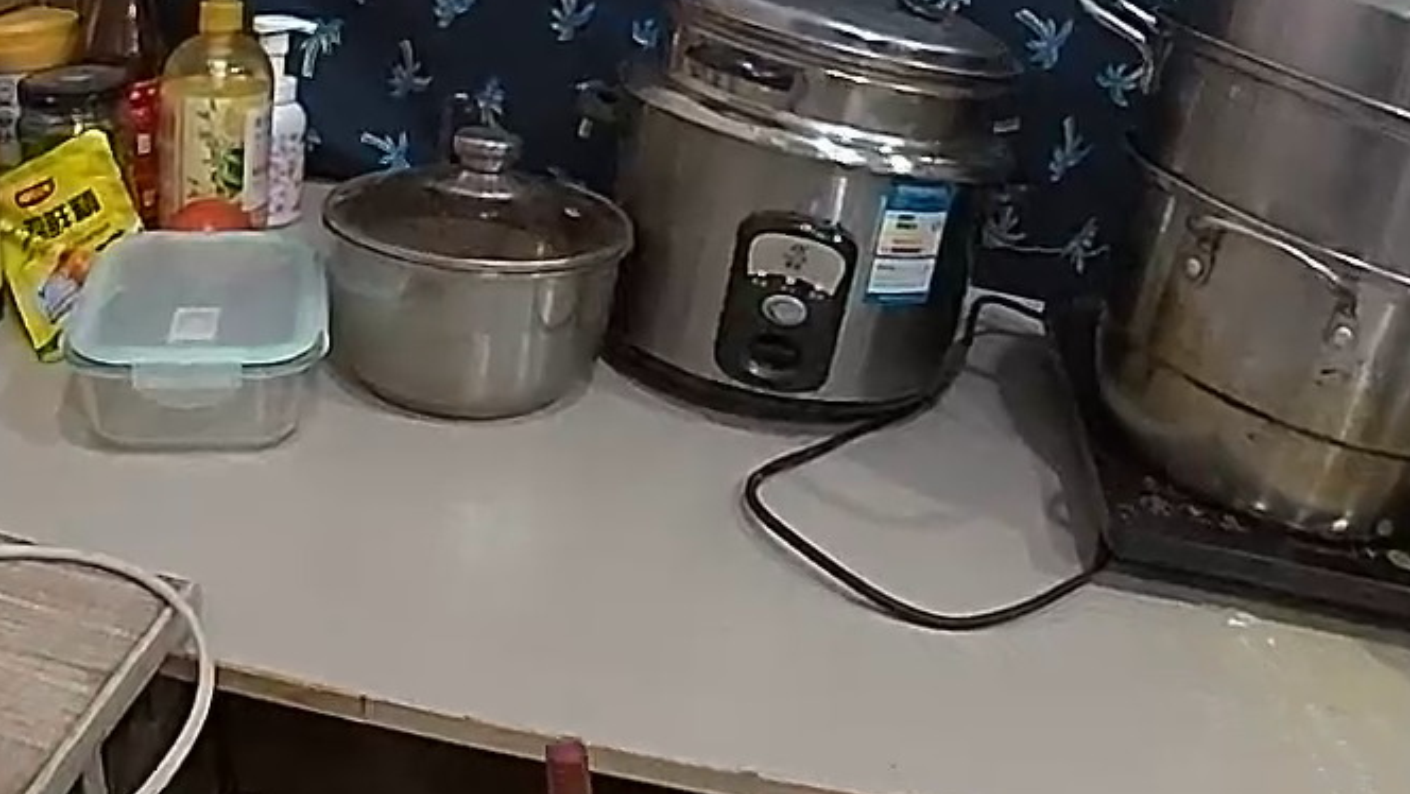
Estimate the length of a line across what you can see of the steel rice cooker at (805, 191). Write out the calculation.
True size ≈ 22.2 cm
Edges: (621, 159), (977, 221)
Size in pixels = √((977 - 621)² + (221 - 159)²) = 361 px
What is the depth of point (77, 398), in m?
0.70
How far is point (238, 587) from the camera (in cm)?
58.5
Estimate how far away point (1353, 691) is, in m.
0.68
